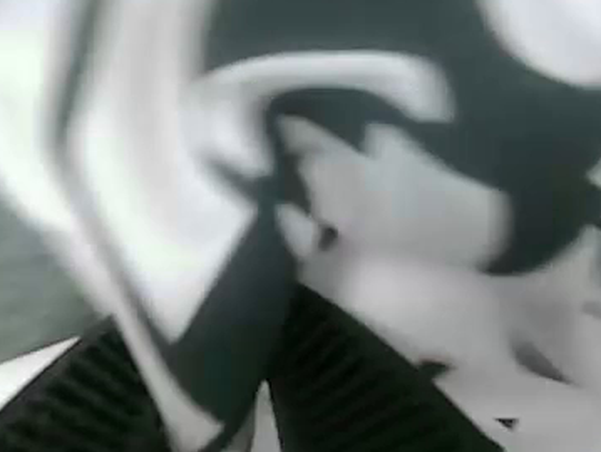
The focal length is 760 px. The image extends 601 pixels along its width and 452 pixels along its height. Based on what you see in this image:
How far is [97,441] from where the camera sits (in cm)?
9.2

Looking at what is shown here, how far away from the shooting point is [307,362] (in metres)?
0.11

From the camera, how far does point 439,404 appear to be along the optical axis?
0.10 m

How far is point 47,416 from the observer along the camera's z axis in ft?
0.31

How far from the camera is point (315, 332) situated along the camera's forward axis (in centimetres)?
11.3
